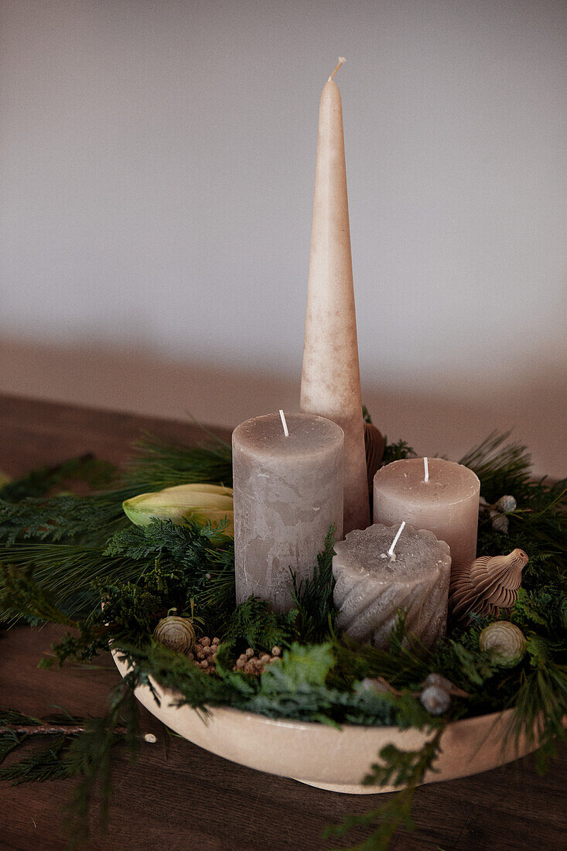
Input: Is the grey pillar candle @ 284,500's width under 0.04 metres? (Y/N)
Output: N
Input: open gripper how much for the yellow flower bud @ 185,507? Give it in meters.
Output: ~0.028 metres
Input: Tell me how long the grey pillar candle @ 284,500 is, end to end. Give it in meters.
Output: ~0.109 metres
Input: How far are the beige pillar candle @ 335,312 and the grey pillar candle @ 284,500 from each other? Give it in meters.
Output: ~0.133 metres
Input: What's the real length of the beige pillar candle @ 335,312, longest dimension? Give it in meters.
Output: ~0.295 metres
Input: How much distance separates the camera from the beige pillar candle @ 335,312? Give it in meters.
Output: ~0.700 metres
